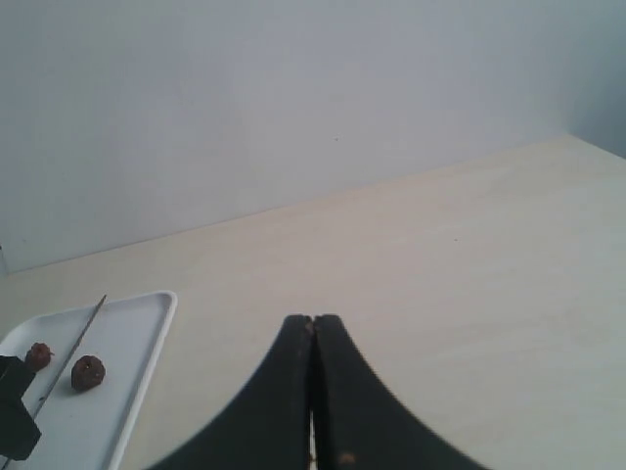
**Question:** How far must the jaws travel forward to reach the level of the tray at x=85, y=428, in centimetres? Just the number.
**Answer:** 20.7

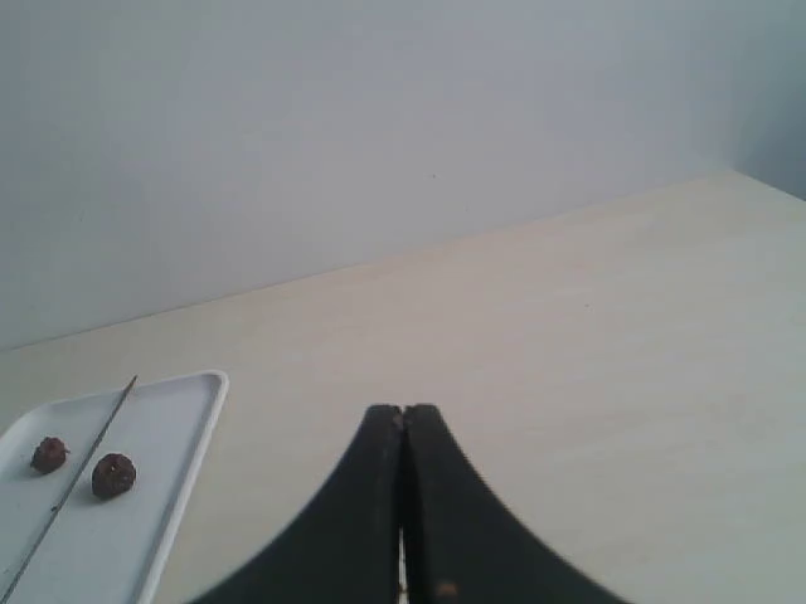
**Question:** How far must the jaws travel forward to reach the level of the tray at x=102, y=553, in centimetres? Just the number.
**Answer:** 20.5

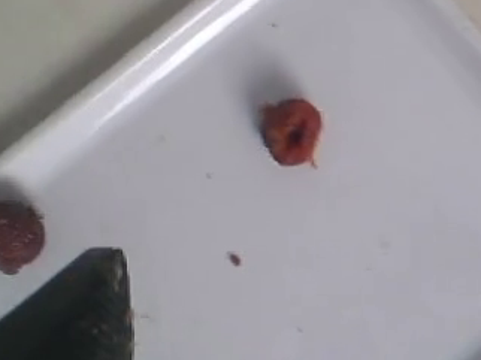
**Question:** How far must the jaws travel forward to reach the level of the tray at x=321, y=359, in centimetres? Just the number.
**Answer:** 13.5

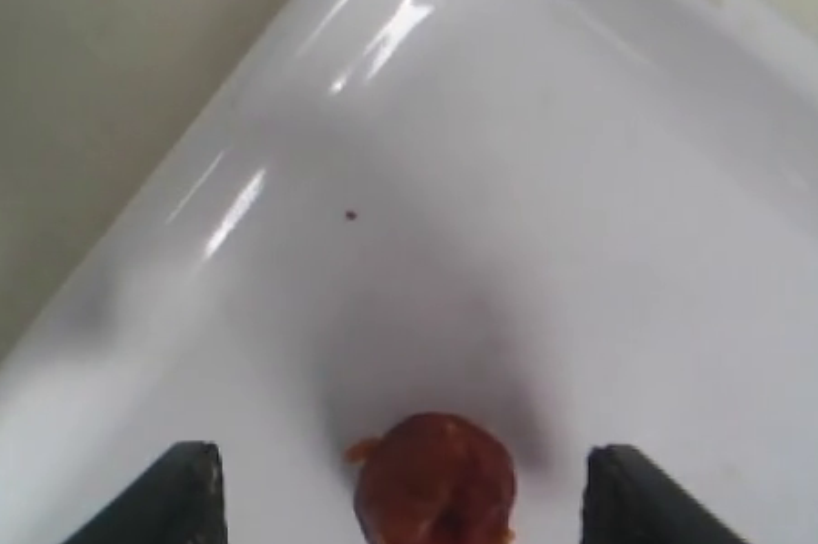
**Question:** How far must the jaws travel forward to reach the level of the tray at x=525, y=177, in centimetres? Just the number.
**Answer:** 3.6

